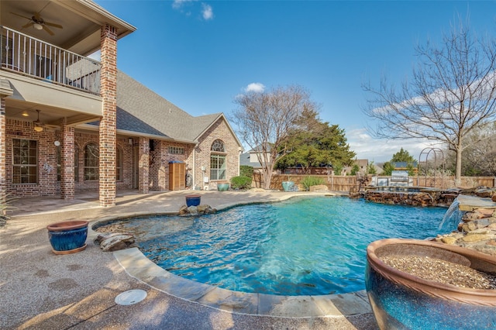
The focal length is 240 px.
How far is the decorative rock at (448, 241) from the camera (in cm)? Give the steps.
Edges: (441, 240), (456, 241)
Actual span ≈ 23.3 cm
Span in the image = √((456 − 441)² + (241 − 240)²) = 15 px
Distance from the camera = focal length × actual span ÷ span in the image = 240 × 23.3 ÷ 15 = 372.8 cm
